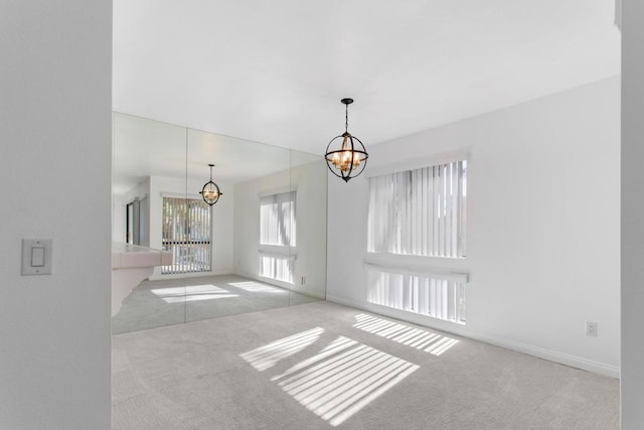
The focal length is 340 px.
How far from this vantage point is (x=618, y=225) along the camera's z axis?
9.46 ft

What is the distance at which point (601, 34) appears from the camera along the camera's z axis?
2.33 metres

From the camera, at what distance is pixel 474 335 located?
3832mm

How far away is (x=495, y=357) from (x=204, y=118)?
13.5 feet

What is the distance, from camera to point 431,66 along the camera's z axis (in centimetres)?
277

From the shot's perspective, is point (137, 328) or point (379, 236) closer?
point (137, 328)

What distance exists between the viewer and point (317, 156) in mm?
5938

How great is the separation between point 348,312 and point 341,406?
2.67 m

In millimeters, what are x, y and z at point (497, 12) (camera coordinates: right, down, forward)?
(1093, -1259, 2098)

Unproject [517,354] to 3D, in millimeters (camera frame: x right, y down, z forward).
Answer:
(1958, 1399, 3371)

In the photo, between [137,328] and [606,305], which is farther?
[137,328]

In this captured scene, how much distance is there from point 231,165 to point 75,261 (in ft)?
12.9

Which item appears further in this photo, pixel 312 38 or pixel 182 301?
pixel 182 301

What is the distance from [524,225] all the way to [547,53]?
5.41 feet

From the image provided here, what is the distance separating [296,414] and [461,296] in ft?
8.59

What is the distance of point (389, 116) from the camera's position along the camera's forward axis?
3.92 m

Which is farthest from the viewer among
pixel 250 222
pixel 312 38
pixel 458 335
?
pixel 250 222

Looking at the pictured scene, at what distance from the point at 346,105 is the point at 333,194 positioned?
241cm

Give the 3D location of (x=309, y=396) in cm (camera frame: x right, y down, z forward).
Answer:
(-9, 132, 246)

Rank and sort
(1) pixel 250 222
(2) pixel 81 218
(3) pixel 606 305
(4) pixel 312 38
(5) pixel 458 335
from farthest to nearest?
1. (1) pixel 250 222
2. (5) pixel 458 335
3. (3) pixel 606 305
4. (4) pixel 312 38
5. (2) pixel 81 218

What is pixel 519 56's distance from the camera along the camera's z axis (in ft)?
8.59

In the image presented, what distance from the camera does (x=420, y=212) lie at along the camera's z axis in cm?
448

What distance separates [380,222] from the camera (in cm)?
505
